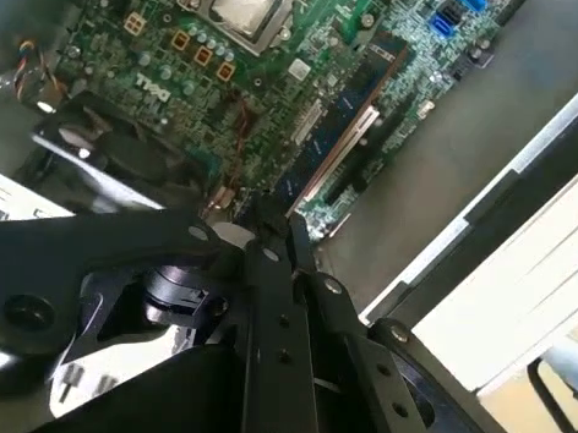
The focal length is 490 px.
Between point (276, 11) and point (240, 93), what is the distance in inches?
2.38

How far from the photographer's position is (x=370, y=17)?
1.130 ft

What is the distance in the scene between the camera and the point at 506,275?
266mm

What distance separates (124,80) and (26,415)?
1.068 ft

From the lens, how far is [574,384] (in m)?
0.85

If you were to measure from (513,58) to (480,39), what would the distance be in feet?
0.12

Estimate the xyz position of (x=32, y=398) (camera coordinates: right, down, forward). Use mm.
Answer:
(-36, 25, 63)

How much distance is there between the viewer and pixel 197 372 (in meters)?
0.08

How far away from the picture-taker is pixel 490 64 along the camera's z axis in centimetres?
34.2

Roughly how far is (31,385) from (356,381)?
0.05 meters

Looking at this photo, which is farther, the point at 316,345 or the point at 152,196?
the point at 152,196

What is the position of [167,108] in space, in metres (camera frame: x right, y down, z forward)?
(-0.091, -0.080, 0.360)

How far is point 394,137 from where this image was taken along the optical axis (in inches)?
15.15

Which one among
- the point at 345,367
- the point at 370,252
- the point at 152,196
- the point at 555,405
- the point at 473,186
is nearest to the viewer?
the point at 345,367

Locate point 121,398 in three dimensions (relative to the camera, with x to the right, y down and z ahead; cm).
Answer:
(-2.4, 2.6, 6.6)

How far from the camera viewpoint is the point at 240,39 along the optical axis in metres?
0.34

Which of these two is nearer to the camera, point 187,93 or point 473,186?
point 473,186

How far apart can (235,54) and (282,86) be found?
0.132 ft

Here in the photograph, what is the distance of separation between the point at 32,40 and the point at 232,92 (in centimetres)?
13.3

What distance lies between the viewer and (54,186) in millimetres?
233

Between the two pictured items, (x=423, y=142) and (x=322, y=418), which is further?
(x=423, y=142)

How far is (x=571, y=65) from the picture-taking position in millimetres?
272

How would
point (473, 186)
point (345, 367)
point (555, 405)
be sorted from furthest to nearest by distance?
1. point (555, 405)
2. point (473, 186)
3. point (345, 367)
